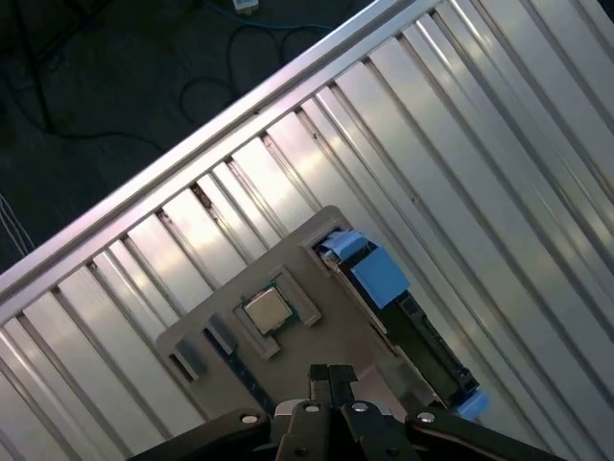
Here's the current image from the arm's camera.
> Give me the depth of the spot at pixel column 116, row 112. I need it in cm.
116.9 centimeters
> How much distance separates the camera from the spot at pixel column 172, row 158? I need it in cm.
35.1 centimeters
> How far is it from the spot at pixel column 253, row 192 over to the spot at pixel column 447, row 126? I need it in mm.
195 millimeters
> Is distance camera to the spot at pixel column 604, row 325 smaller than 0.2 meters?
No
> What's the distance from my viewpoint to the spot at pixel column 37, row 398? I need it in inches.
13.7 inches
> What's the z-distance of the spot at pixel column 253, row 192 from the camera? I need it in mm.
355 millimeters
